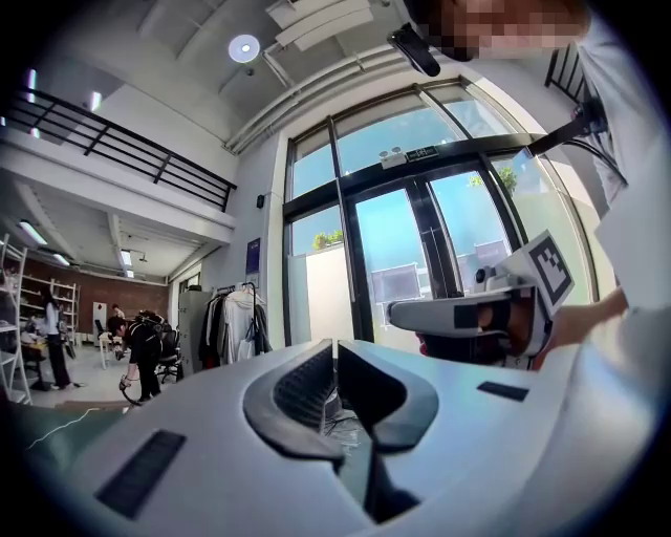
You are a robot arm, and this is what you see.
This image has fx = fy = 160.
Measure how far the clothes rack at x=237, y=325 and the spot at pixel x=276, y=286 are from each other. (Unit: meters)
0.64

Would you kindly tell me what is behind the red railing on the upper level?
The railing is black, not red; a white wall is behind it

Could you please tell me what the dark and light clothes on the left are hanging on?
A clothes rack

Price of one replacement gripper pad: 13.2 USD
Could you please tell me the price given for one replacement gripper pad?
13.2 USD

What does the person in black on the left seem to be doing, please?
Bending over, reaching down

distance from camera to the spot at pixel x=432, y=162? (Unit: meters)
1.39

